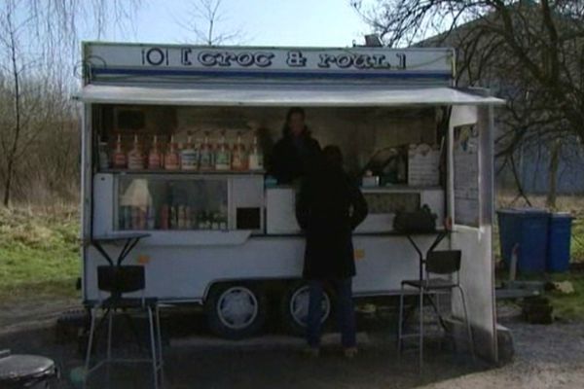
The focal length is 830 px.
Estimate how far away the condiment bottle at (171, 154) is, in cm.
793.8
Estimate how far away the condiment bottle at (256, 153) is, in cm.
812.5
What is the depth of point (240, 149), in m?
8.08
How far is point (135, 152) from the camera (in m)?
7.86
